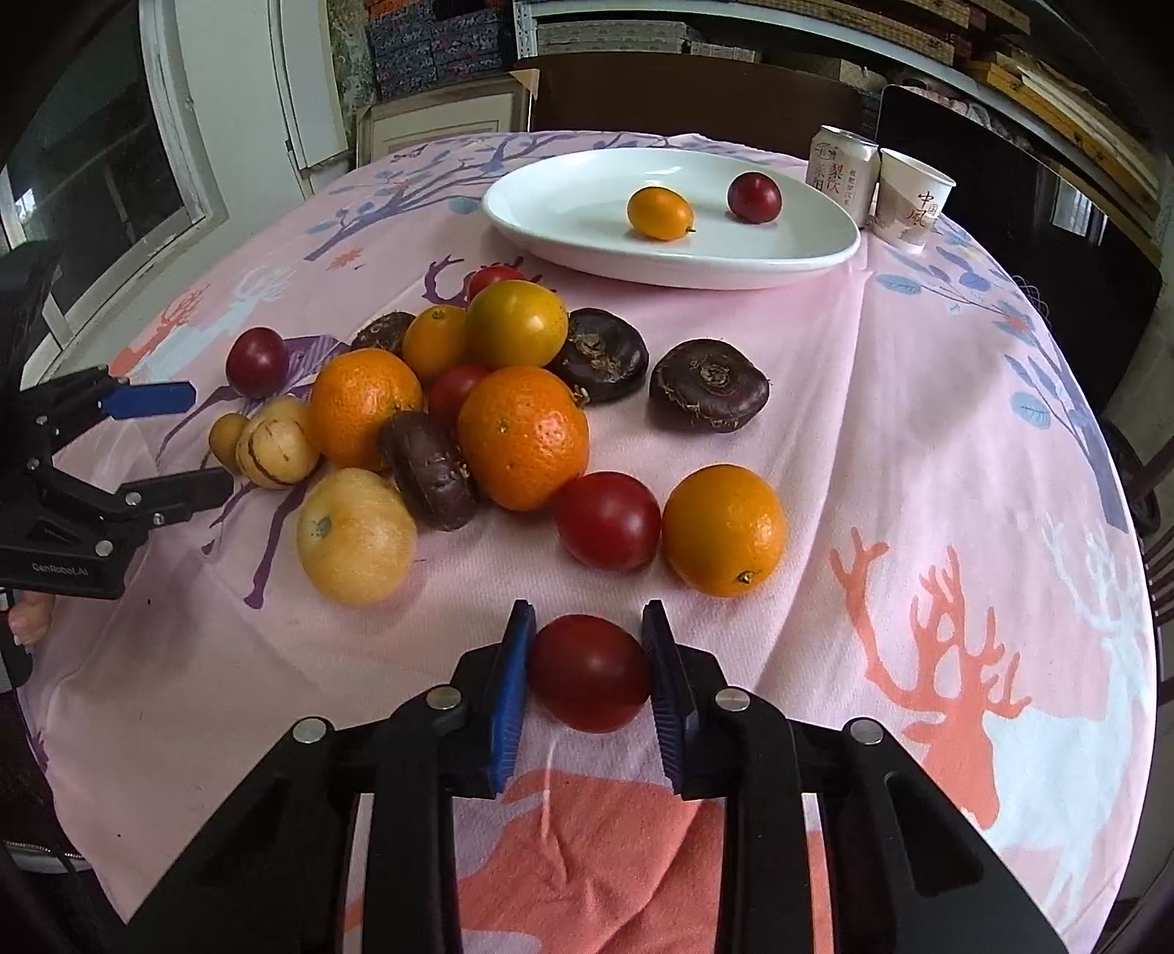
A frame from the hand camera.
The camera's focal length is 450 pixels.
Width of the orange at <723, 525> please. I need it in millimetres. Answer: 36mm
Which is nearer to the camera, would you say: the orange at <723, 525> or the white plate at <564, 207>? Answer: the orange
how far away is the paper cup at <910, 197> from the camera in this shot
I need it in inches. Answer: 9.3in
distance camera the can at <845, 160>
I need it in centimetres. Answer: 24.9cm
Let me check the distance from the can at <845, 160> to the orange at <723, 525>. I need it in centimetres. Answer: 36.3cm
